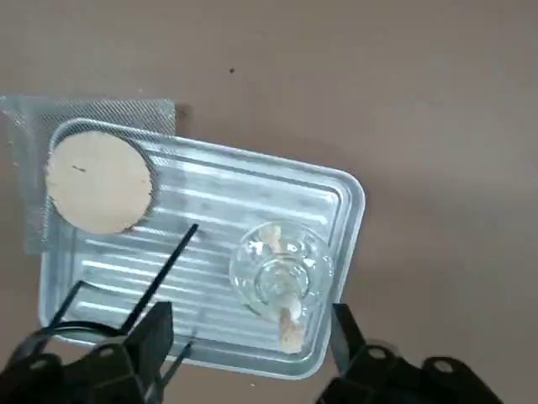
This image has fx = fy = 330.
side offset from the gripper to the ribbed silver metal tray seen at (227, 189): left 30 mm
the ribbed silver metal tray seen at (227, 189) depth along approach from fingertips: 126 mm
